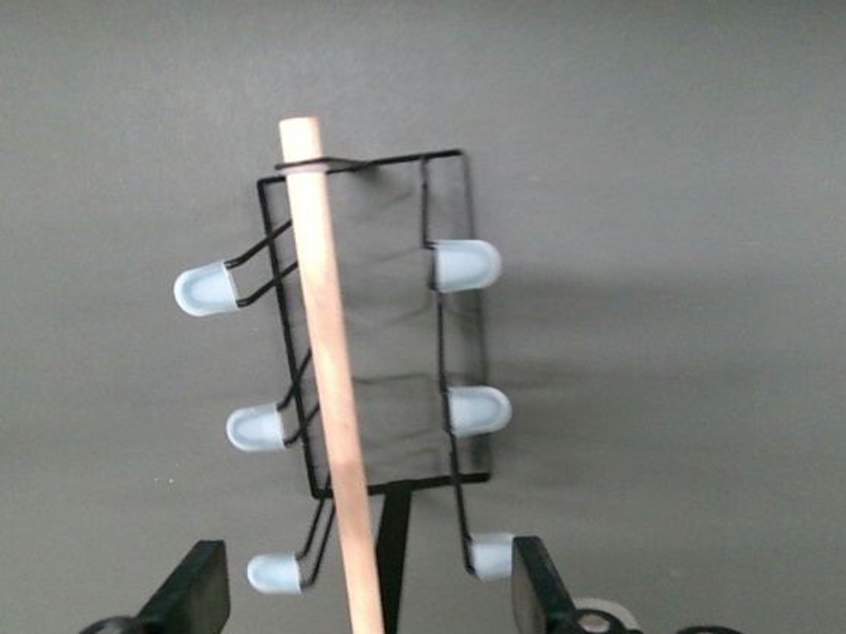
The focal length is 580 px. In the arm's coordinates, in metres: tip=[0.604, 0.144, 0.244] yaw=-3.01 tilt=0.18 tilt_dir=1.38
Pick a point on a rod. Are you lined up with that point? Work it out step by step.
Rod: pixel (332, 405)
Spot straight below the gripper: (413, 363)
Offset right in the picture ≈ -0.022 m
Offset up in the picture ≈ 0.029 m (as if seen from straight overhead; perspective puts the point's pixel below the landing spot)
Picture right, in the arm's axes = (cos(yaw), sin(yaw)) = (cos(-3.01), sin(-3.01)) = (-0.991, -0.131)
Picture up, in the arm's axes = (-sin(yaw), cos(yaw)) = (0.131, -0.991)
Move = offset right × picture right + offset up × picture up = -0.022 × (-0.991, -0.131) + 0.029 × (0.131, -0.991) = (0.026, -0.026) m
New position = tip + move = (0.604, 0.144) + (0.026, -0.026) = (0.630, 0.118) m
Distance to move = √(0.026² + (-0.026)²) = 0.037 m
Lined up (within 0.02 m)? 0.037 ≥ 0.02, so no
